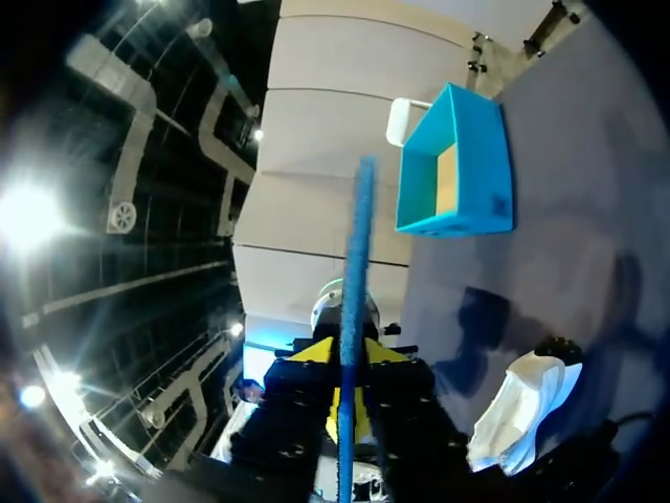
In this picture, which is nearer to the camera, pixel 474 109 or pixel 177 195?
pixel 474 109

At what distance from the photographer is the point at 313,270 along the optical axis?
1702 millimetres

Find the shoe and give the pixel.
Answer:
(518,414)

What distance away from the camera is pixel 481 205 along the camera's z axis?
0.33 metres

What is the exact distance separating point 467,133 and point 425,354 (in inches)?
24.90

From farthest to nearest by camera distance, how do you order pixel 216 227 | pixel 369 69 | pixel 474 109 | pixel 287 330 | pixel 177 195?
pixel 216 227 > pixel 177 195 > pixel 287 330 > pixel 369 69 > pixel 474 109

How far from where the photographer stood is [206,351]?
12.605ft

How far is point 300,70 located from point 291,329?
2401 mm

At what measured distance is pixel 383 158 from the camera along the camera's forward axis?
1783 mm

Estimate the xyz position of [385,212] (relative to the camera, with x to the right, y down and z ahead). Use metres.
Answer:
(0.302, -0.381, 1.799)

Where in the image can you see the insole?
[356, 263]

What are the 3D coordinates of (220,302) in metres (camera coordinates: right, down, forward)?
(-3.073, 1.056, 4.531)

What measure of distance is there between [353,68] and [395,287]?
6.316 ft

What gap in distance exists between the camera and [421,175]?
26.95 inches

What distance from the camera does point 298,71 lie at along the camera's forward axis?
1.36m

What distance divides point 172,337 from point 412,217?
440.1cm

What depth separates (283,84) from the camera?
142.9cm

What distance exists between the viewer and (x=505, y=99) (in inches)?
11.99

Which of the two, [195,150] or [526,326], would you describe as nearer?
[526,326]
